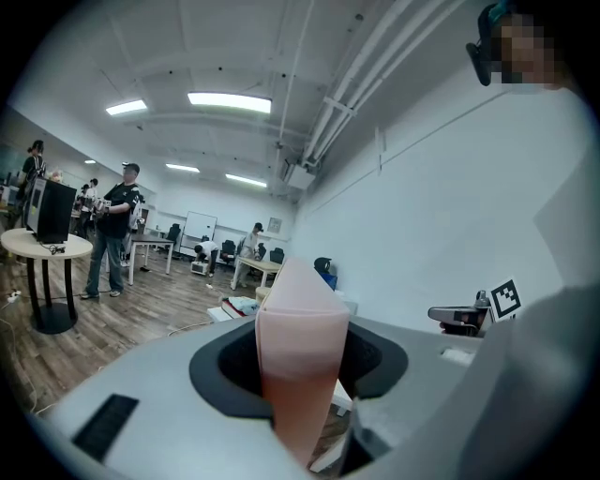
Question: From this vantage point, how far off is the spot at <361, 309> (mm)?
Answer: Approximately 1108 mm

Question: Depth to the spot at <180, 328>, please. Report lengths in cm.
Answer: Approximately 119.6 cm

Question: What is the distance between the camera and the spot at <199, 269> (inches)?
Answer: Approximately 130.2 in

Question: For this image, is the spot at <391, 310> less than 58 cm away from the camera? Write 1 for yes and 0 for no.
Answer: 0

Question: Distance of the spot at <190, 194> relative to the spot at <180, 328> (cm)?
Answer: Approximately 535.7 cm

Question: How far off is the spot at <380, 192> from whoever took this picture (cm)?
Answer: Approximately 120.5 cm

